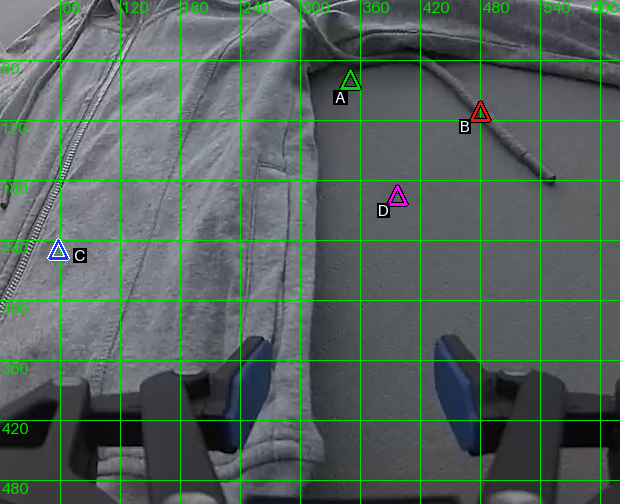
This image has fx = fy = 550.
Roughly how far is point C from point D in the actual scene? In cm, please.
About 18.3 centimeters.
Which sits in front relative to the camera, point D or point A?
Point D.
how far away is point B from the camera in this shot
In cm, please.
About 26.8 centimeters.
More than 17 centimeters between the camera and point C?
Yes.
